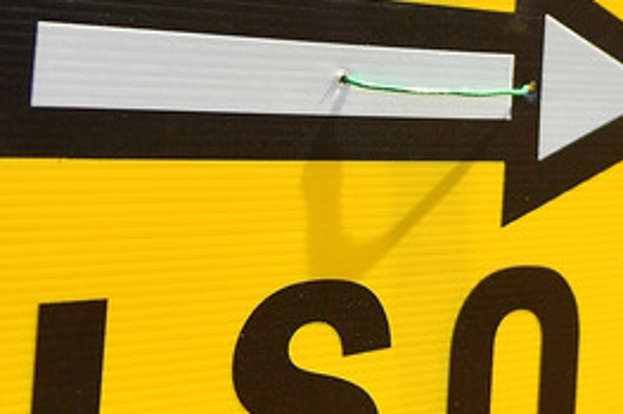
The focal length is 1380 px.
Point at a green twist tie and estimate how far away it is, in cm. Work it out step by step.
Position in the image: (432, 88)
Edge pixels: (337, 79), (534, 93)
Span in the image = sqrt((534 - 337)^2 + (93 - 79)^2) = 197 px
Physical span ≈ 8.8 cm
Distance from the camera = focal length * physical span / span in the image = 1380 * 8.8 / 197 = 61.6 cm
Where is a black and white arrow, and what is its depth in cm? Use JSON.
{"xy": [299, 74], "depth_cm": 58.8}
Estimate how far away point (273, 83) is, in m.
0.582
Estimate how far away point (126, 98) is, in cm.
54.9
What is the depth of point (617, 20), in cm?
68.1
